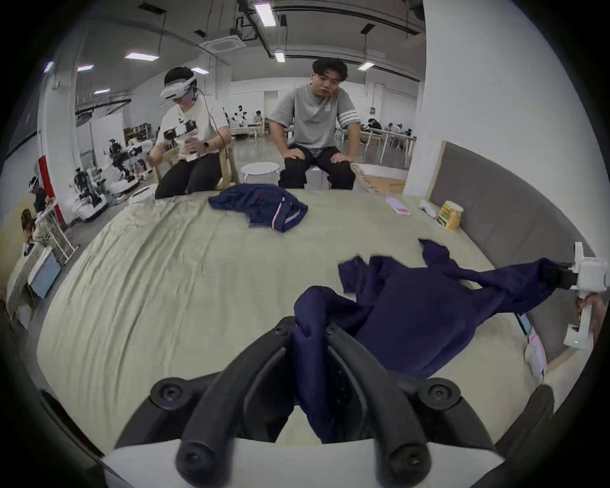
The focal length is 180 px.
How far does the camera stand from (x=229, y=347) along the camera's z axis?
0.298 m

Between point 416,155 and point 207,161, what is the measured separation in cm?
150.8

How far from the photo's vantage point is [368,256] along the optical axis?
0.516m

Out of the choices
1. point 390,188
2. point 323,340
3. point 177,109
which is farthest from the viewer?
point 390,188

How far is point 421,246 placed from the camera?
0.569m

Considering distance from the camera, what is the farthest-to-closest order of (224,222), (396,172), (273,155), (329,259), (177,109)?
(273,155), (396,172), (177,109), (224,222), (329,259)

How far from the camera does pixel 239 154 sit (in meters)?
4.299

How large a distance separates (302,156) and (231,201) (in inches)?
23.75

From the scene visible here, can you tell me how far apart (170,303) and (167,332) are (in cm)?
8.2

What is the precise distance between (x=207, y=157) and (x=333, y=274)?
3.513 feet

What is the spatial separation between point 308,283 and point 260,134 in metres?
7.634

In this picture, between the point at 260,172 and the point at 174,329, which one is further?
the point at 260,172

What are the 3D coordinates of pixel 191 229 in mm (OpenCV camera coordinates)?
(-424, -58, 588)

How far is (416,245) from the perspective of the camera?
573mm

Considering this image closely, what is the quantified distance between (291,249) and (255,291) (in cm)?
17.1

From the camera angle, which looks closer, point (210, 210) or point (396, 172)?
point (210, 210)

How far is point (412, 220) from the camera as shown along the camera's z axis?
71.4 centimetres

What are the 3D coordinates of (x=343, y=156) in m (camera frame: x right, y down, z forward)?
(0.248, -0.573, 1.065)

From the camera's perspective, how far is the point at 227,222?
628mm

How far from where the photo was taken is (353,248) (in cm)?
54.5

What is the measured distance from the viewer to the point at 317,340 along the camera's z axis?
8.7 centimetres

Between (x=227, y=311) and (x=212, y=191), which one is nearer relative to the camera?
(x=227, y=311)

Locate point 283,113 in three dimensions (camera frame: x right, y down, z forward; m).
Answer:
(-0.140, -0.835, 0.955)
